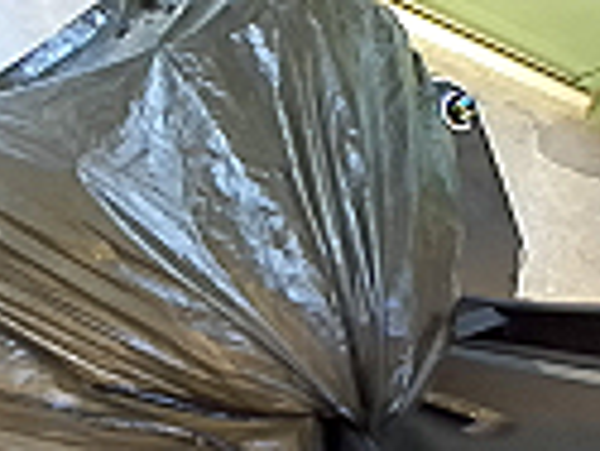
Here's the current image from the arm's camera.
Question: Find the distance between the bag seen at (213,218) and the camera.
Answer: Around 127 millimetres.

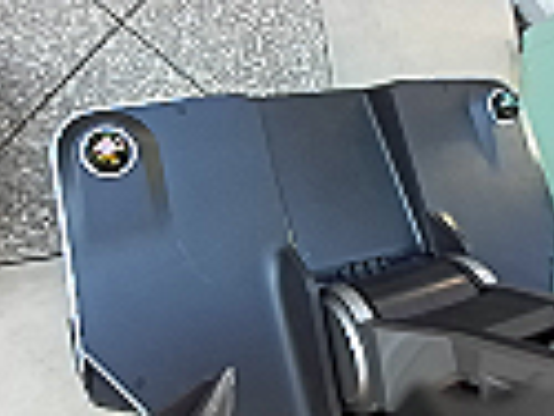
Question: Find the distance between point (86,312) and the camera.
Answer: Around 398 millimetres.

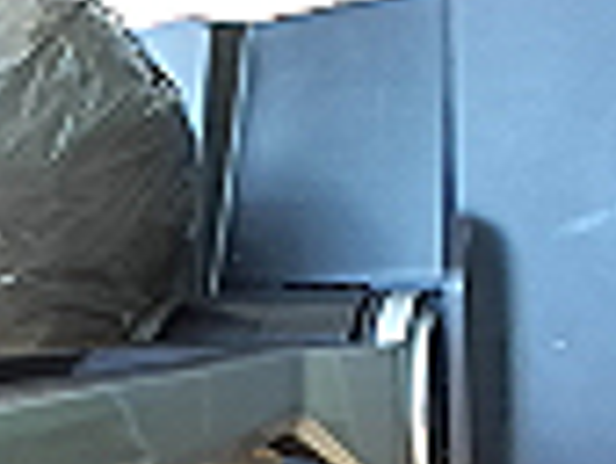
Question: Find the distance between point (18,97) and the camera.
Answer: Around 286 millimetres.

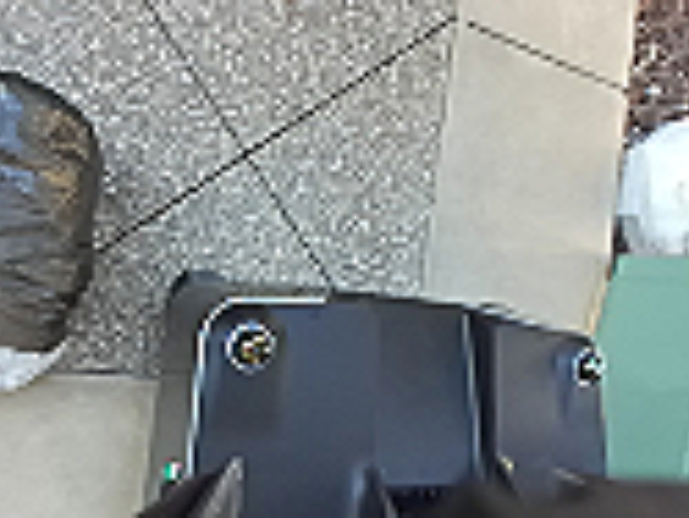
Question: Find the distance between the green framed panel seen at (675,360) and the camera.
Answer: Around 1114 millimetres.

